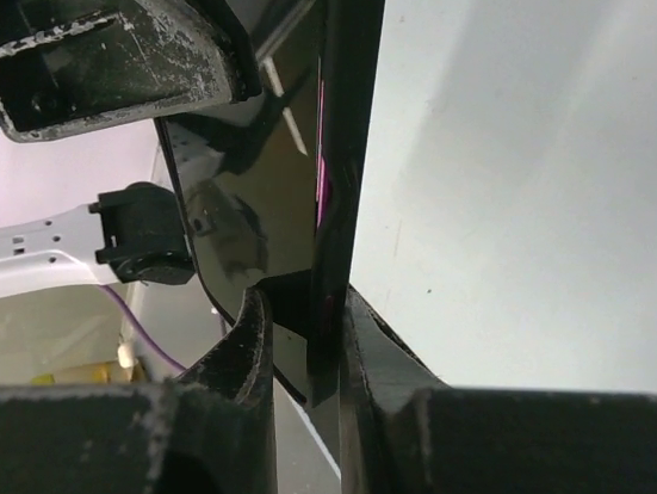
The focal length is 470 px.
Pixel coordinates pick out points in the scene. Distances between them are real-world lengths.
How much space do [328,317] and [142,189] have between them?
13.95 inches

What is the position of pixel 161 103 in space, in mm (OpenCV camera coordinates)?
(-41, -36, 114)

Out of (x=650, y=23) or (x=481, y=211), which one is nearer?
(x=650, y=23)

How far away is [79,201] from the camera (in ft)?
2.313

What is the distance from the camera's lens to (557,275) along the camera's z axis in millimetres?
254

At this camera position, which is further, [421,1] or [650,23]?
[421,1]

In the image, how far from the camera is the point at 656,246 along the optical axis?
8.60 inches

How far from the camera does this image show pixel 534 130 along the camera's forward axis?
0.260 m

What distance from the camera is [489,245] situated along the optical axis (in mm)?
286

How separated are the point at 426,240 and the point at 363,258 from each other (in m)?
0.065

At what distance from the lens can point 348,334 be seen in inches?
4.12

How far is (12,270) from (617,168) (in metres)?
0.429

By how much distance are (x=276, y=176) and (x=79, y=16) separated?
0.063m

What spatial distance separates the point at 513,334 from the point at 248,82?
0.759 feet

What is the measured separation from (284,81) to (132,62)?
0.127 feet

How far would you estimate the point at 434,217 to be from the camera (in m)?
0.316

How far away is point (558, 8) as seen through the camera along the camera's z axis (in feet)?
0.809

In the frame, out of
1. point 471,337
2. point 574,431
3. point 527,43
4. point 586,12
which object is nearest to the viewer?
point 574,431

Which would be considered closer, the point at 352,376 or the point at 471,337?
the point at 352,376

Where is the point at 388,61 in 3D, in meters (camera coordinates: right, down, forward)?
(0.043, -0.136, 0.343)

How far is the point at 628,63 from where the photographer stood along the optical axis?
223 mm

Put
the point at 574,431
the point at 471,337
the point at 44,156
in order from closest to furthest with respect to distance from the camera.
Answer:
the point at 574,431 < the point at 471,337 < the point at 44,156

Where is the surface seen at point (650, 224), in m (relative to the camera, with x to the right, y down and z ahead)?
(0.149, -0.010, 0.220)
